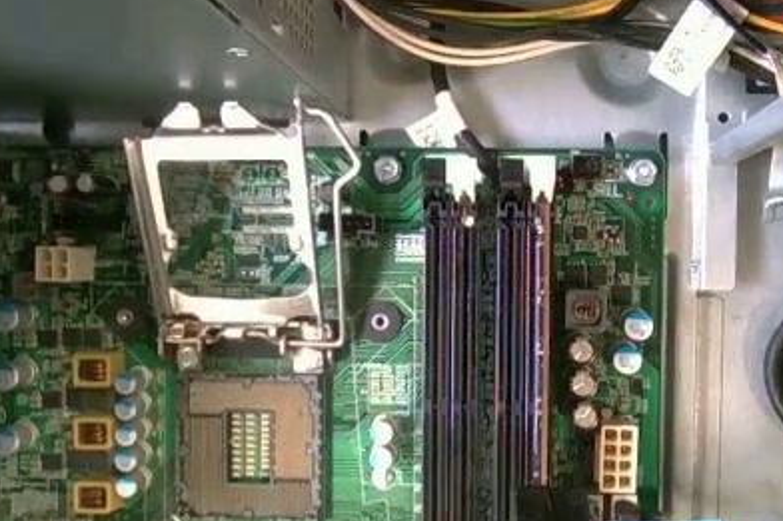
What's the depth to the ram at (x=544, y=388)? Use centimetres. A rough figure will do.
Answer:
22 cm
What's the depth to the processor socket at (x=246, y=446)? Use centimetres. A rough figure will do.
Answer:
23 cm
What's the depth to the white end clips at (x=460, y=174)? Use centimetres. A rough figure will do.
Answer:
21 cm
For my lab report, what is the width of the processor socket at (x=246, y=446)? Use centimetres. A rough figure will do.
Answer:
4 cm
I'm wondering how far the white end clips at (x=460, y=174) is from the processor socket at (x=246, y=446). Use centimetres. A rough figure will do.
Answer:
10 cm
